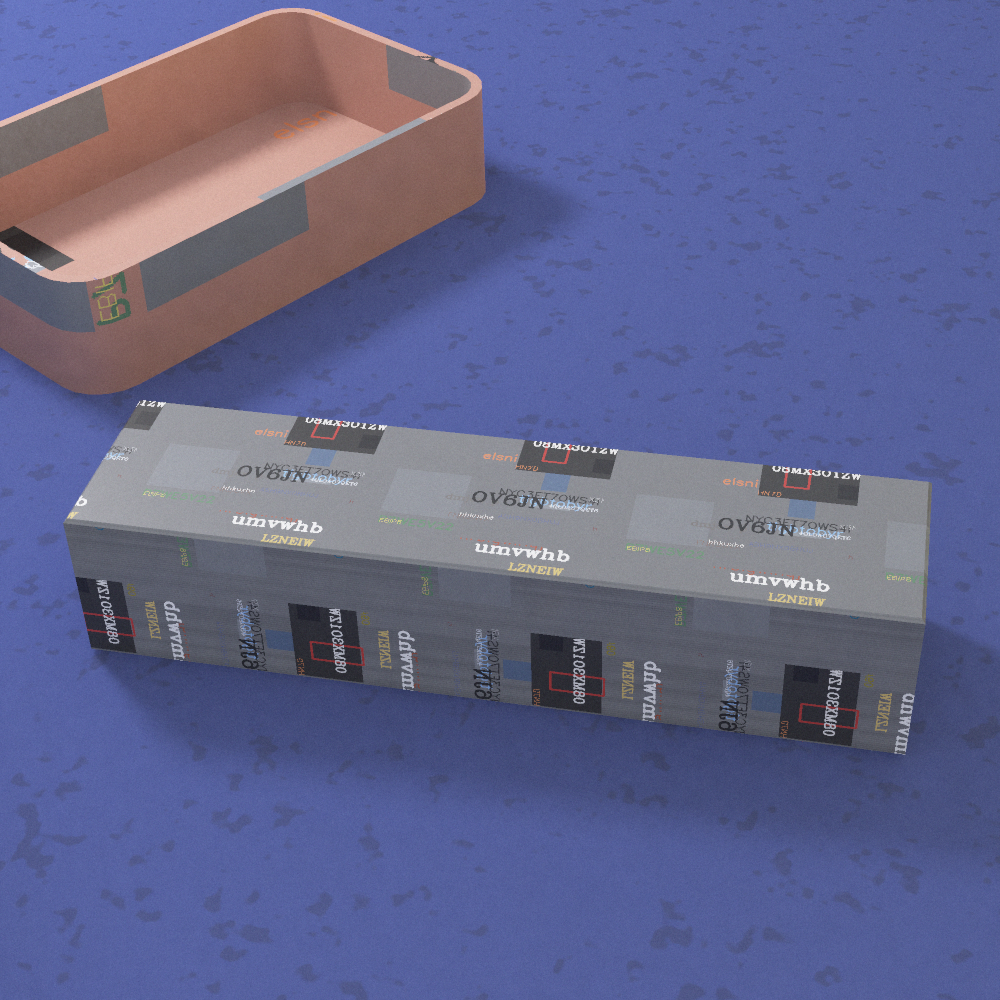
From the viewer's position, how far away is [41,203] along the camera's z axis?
0.552m

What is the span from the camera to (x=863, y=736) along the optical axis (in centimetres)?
37.2

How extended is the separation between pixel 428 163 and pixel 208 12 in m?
0.183

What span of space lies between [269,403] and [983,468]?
0.181m

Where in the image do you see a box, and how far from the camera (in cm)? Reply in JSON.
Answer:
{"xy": [511, 571], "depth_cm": 36.6}

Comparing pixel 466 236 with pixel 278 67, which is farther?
pixel 278 67

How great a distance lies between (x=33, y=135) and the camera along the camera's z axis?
1.772 feet

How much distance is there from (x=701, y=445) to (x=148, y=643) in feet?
0.480

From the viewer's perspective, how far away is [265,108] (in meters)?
0.603

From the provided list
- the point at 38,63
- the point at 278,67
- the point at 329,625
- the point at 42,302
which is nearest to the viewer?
the point at 329,625

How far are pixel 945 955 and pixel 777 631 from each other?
6.8 centimetres

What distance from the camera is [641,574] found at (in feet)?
1.193

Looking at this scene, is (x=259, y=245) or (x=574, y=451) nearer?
(x=574, y=451)

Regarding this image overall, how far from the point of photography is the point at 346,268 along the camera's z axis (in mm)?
527

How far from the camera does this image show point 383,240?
1.751 feet

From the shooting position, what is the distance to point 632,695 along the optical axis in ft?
1.243

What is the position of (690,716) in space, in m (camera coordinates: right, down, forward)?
(0.039, 0.045, 0.379)

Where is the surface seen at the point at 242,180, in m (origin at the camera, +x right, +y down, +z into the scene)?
(-0.079, -0.098, 0.567)
